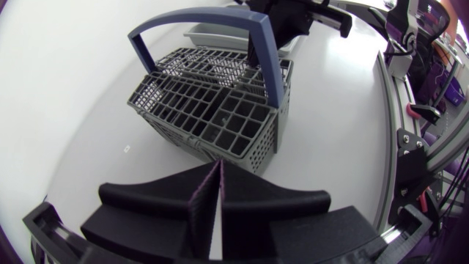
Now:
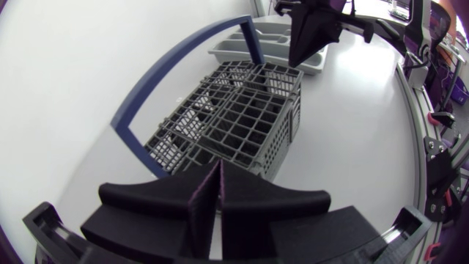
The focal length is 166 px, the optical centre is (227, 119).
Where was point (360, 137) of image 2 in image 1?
[321, 121]
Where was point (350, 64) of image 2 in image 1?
[325, 48]
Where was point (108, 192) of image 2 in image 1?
on the gripper
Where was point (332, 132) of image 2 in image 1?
[289, 114]
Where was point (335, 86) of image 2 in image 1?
[304, 68]
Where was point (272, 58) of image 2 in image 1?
[240, 39]
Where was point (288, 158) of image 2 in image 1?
hidden
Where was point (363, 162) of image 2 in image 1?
[320, 147]
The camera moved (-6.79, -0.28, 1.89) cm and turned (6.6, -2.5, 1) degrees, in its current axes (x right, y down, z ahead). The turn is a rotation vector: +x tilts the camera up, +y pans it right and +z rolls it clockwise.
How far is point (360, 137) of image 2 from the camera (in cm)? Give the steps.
In image 1: (321, 121)
Lens distortion: too large to triangulate
Estimated depth ≈ 23.6 cm
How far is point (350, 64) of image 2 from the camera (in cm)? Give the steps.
In image 1: (325, 48)
Lens distortion: too large to triangulate
Estimated depth ≈ 36.9 cm
